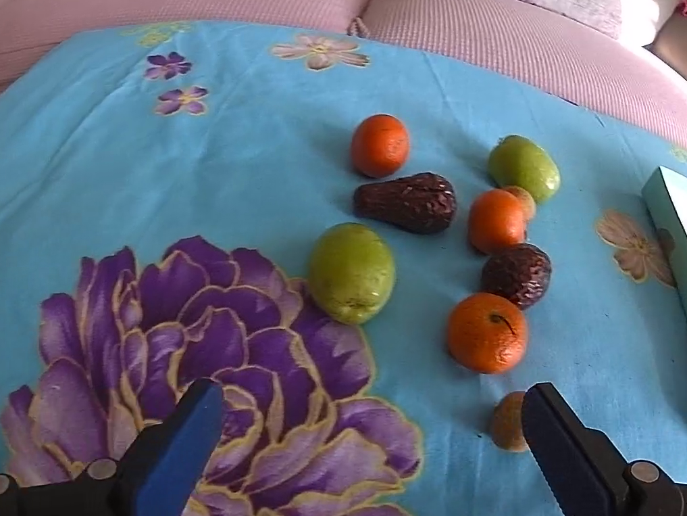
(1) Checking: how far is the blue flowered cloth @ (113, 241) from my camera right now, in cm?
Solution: I'd estimate 18.1 cm.
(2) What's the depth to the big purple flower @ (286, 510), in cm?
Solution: Estimated at 12.9 cm.
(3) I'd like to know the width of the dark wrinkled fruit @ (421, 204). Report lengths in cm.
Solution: That'd be about 2.8 cm.
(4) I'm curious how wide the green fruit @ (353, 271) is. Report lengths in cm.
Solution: About 3.9 cm, judging by the image.
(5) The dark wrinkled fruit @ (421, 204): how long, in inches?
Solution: Roughly 2.2 in at its longest.
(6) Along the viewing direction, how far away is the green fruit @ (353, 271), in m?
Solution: Looks like 0.168 m.
